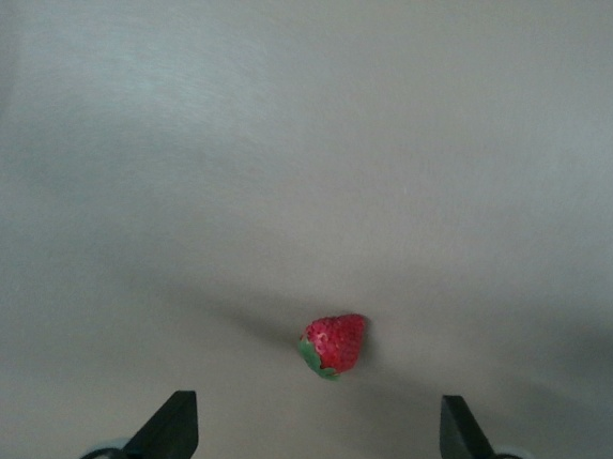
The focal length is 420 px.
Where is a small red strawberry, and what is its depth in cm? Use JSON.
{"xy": [332, 341], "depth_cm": 20.5}
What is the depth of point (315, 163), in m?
0.217
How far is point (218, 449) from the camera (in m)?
0.246
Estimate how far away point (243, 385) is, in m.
0.239
